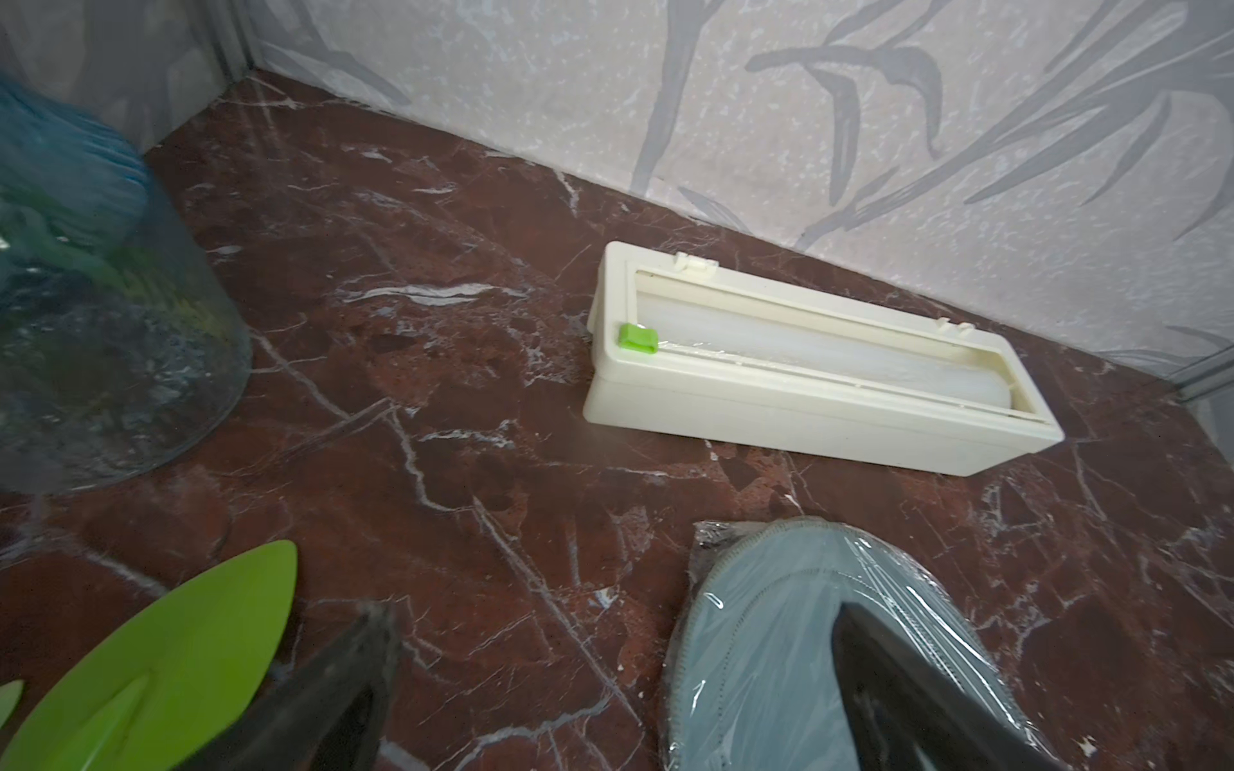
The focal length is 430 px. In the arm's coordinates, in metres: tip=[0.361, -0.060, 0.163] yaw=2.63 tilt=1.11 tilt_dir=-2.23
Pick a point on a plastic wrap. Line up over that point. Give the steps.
Plastic wrap: pixel (752, 692)
Spot straight below the gripper: (528, 677)
Offset right in the image ≈ 0.115 m
Offset up in the image ≈ -0.005 m
Image right, in the arm's axes = (cos(yaw), sin(yaw)) = (cos(2.63), sin(2.63)) = (-0.872, 0.490)
Image up, in the arm's axes = (-sin(yaw), cos(yaw)) = (-0.490, -0.872)
Move = offset right · image right + offset up · image up = 0.115 · (-0.872, 0.490) + (-0.005) · (-0.490, -0.872) = (-0.098, 0.061) m
Target = tip + move = (0.361, -0.060) + (-0.098, 0.061) = (0.263, 0.001) m
Distance to move = √((-0.098)² + 0.061²) = 0.115 m
Already lined up (within 0.02 m)? 0.115 ≥ 0.02, so no
